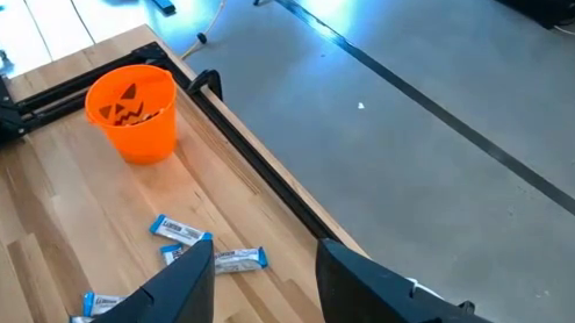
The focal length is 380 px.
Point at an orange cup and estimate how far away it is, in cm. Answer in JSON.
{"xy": [130, 97], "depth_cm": 68.4}
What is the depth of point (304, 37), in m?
2.278
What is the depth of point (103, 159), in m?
0.682
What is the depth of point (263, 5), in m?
2.489
